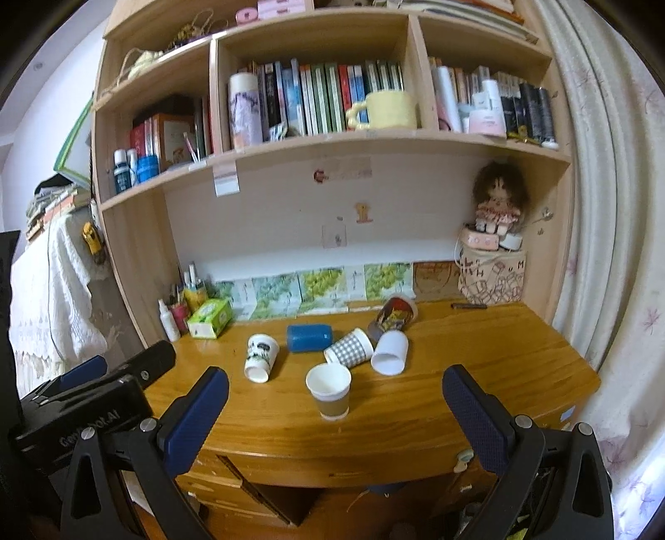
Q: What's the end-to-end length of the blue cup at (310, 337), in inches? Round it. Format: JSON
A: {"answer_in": 4}
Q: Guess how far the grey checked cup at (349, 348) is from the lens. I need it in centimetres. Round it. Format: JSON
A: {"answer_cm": 50}
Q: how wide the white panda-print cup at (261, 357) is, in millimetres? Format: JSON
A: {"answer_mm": 60}
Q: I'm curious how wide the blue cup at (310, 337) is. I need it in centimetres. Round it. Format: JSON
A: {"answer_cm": 6}
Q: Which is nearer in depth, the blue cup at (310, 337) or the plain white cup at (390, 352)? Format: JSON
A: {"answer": "plain white cup"}
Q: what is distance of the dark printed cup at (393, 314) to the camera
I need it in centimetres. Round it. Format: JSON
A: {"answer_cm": 58}
